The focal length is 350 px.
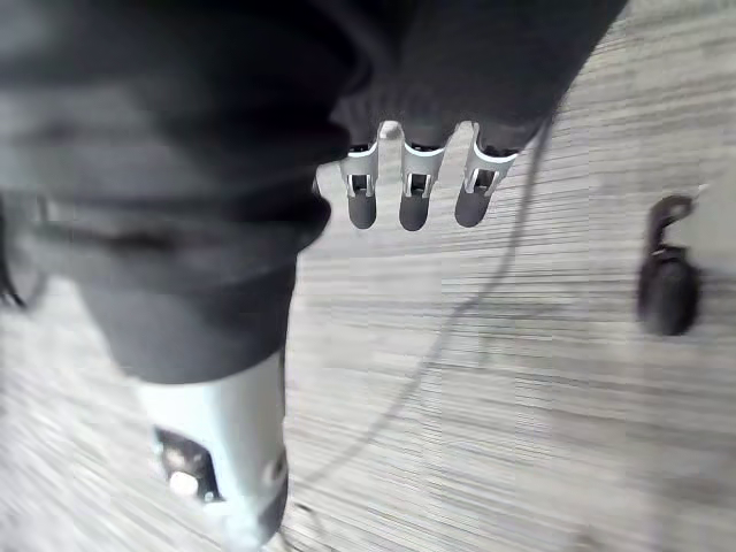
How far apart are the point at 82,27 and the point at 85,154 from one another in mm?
18

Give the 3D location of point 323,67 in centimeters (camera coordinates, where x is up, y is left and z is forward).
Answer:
(3.3, 0.5, 5.2)

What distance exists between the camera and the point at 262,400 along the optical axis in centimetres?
10.1

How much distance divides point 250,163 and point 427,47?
36mm

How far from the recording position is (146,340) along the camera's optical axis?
0.07 metres

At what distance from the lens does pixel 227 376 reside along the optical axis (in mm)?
84

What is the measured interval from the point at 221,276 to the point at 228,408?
0.151 ft

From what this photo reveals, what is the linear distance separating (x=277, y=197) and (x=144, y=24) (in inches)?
1.12

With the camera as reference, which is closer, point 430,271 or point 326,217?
point 326,217

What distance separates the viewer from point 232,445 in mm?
104

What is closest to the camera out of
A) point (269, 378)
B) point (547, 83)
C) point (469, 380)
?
point (547, 83)

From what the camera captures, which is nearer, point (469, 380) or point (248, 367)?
point (248, 367)

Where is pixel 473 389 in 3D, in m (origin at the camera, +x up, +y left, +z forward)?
(-0.176, -0.198, 0.604)

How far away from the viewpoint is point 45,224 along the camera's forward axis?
0.217 feet

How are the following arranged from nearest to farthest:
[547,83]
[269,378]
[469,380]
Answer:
[547,83]
[269,378]
[469,380]

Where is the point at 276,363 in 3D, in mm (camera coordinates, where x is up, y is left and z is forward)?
(-21, 23, 98)

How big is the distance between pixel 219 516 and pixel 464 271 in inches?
20.74

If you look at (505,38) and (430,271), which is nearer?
(505,38)

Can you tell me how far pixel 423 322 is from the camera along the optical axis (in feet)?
2.08

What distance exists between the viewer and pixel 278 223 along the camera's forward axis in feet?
0.21

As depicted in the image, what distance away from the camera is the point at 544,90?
0.233 feet

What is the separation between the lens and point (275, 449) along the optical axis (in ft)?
0.39

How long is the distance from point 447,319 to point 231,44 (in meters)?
0.60
